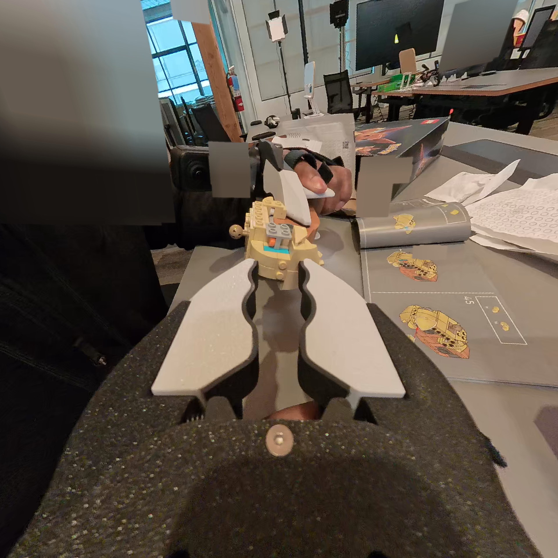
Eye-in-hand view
Q: Can you tell how far point (27, 257) is from the camera? Report lengths in cm. Round it. Don't use digits.
A: Eighteen centimetres
Q: Of point (543, 14) and point (180, 426), is the latter farther from the camera?
A: No
Q: I'm trying to figure out if point (246, 478) or point (530, 312) is closer to the camera. Which?
A: Point (246, 478)
Q: the depth at point (259, 182)? Report lengths in cm. Round it. Don't use digits.
A: Twenty-five centimetres
Q: How far apart, point to point, are point (362, 14) and point (180, 426)? Report lengths in cm. Round it. Don't use digits.
A: Six hundred forty-seven centimetres
Q: If you measured straight from point (246, 478) to point (27, 257) with a ruler, what would you get? Report lengths in cm. Round it. Don't use digits.
A: Twenty-four centimetres
Q: what is distance between point (530, 312) and point (543, 14)
Report lengths in cm. Round it. Don't use digits.
A: Four hundred fourteen centimetres
Q: I need to know: is point (362, 14) over 190 centimetres from the camera?
A: Yes
